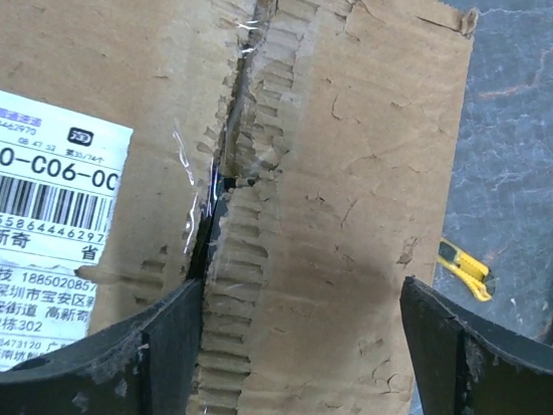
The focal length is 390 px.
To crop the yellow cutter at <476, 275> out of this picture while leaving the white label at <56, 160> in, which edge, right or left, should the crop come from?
Right.
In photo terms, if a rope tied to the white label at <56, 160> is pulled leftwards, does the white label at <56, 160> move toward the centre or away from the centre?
Away from the centre.
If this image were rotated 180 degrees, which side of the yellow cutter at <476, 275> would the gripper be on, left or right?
Right.
